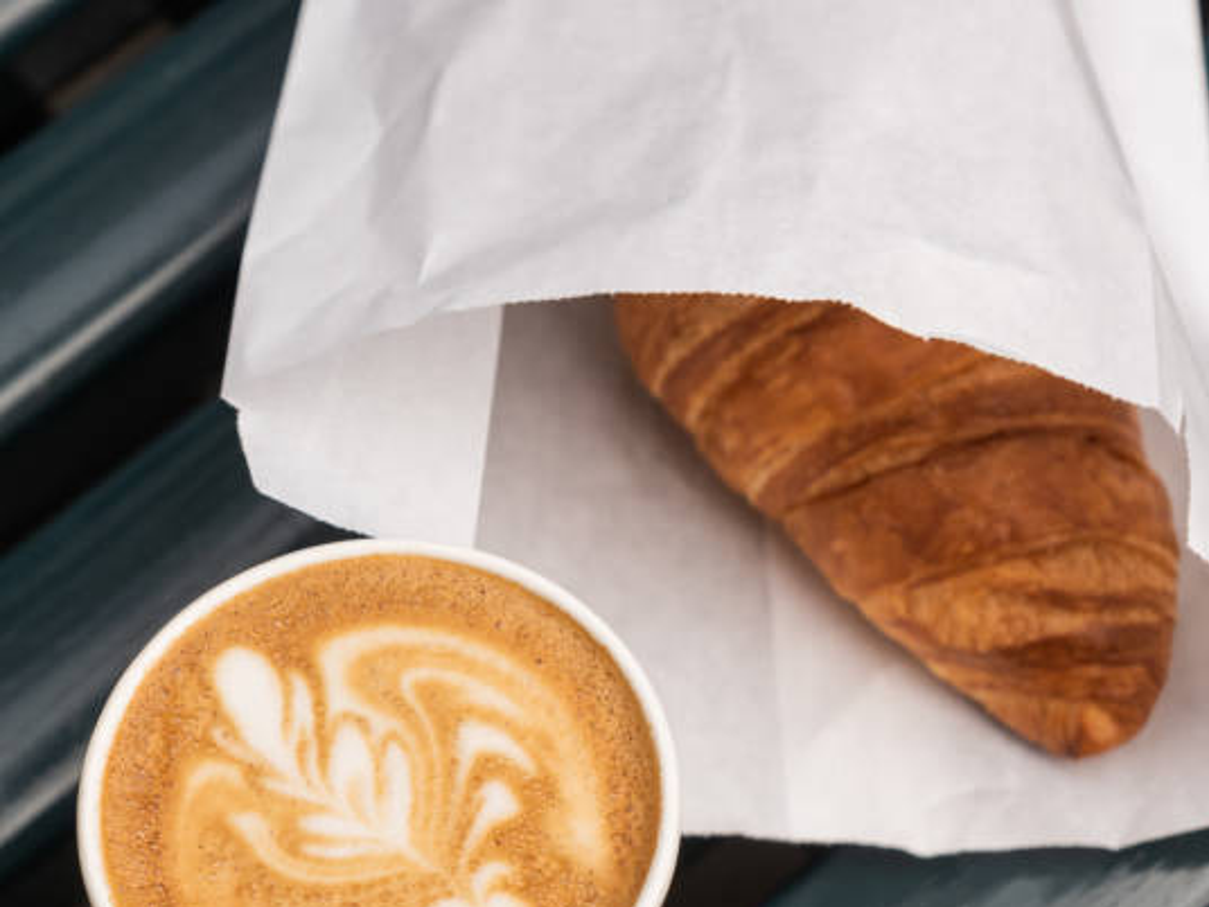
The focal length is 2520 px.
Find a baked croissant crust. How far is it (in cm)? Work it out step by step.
Position in the image: (937, 497)
Opposite edges: (648, 294), (1167, 664)
Span in the image = sqrt((1167 - 648)**2 + (664 - 294)**2) = 637 px
True span ~ 11.0 cm
Depth = focal length * true span / span in the image = 2520 * 11.0 / 637 = 43.5 cm
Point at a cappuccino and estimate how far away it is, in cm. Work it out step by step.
Position in the image: (380, 808)
Opposite edges: (104, 853), (655, 759)
Span in the image = sqrt((655 - 104)**2 + (853 - 759)**2) = 559 px
True span ~ 7.7 cm
Depth = focal length * true span / span in the image = 2520 * 7.7 / 559 = 34.7 cm
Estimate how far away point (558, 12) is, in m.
0.395
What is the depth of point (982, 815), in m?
0.427
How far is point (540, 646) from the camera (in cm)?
35.9
